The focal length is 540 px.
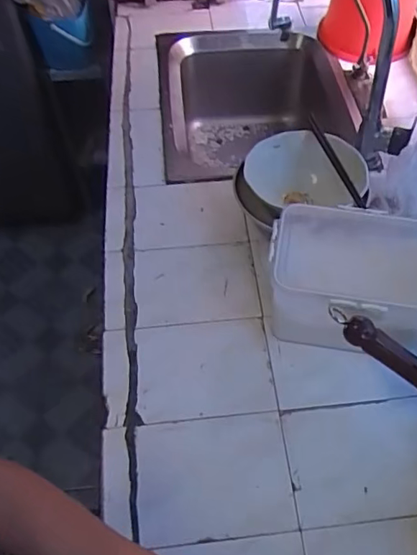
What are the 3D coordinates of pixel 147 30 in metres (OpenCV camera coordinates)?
(-0.141, -0.571, 1.259)

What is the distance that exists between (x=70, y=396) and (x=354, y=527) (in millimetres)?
997

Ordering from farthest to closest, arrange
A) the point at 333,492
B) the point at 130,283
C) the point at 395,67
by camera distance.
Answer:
1. the point at 395,67
2. the point at 130,283
3. the point at 333,492

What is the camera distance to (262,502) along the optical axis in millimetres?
633

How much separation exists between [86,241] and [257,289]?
1006 mm

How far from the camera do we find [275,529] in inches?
24.22

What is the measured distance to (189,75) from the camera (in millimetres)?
1292

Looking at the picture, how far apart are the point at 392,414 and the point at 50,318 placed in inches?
46.04

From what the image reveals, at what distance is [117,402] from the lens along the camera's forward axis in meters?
0.71

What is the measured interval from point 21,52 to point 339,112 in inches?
31.69

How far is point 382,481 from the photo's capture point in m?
0.64

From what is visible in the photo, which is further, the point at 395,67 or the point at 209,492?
the point at 395,67

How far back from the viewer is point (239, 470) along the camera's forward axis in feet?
2.15

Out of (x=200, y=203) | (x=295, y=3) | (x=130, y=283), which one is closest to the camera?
(x=130, y=283)

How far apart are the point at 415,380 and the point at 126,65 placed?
0.92 meters

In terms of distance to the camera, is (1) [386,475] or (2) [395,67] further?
(2) [395,67]

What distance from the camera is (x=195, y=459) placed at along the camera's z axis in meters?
0.67

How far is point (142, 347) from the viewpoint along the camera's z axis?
764mm

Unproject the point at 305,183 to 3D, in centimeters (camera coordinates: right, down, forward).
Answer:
(15.9, -15.3, 87.0)

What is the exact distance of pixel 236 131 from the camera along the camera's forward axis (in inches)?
52.71

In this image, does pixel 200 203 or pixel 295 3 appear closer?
pixel 200 203

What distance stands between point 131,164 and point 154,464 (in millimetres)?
544

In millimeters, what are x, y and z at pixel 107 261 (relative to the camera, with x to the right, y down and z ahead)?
(-159, -25, 855)
